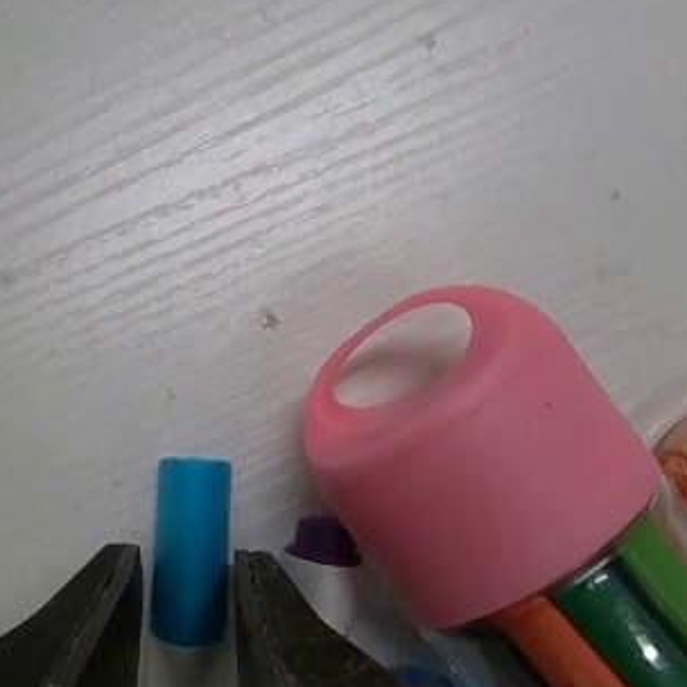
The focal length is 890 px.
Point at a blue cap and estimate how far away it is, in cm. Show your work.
Location: (195, 489)
Endpoints: (186, 645), (196, 460)
Size in pixels = √((196 - 186)² + (645 - 460)²) = 185 px
Actual size ≈ 3.0 cm
Depth = focal length × actual size / size in pixels = 890 × 3.0 / 185 = 14.4 cm
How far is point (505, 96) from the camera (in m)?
0.15
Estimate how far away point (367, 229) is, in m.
0.15
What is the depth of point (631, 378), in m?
0.15
